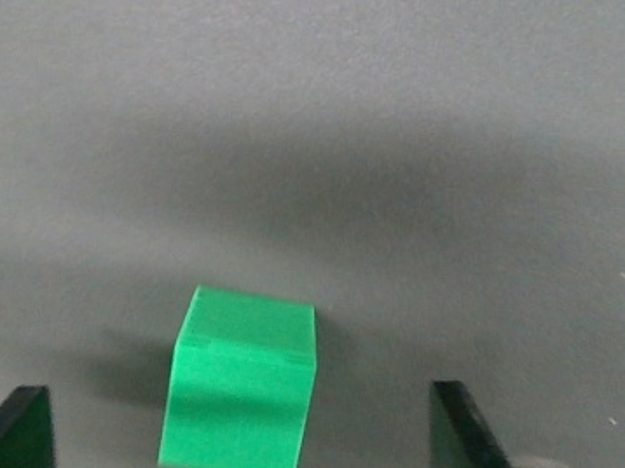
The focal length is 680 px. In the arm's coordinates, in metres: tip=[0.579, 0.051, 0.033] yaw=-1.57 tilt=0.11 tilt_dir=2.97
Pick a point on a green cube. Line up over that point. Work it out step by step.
Green cube: pixel (236, 385)
Where the gripper would land: (244, 430)
Gap right in the picture ≈ -0.002 m
Gap up in the picture ≈ 0.012 m
Picture right, in the arm's axes = (cos(yaw), sin(yaw)) = (cos(-1.57), sin(-1.57)) = (0.001, -1.000)
Picture up, in the arm's axes = (-sin(yaw), cos(yaw)) = (1.000, 0.001)
Move = gap right * picture right + gap up * picture up = -0.002 * (0.001, -1.000) + 0.012 * (1.000, 0.001) = (0.012, 0.002) m
New position = tip + move = (0.579, 0.051) + (0.012, 0.002) = (0.591, 0.053) m
Length of the move = sqrt(0.012^2 + 0.002^2) = 0.012 m
Lined up before the move (within 0.02 m)? 0.012 < 0.02, so yes
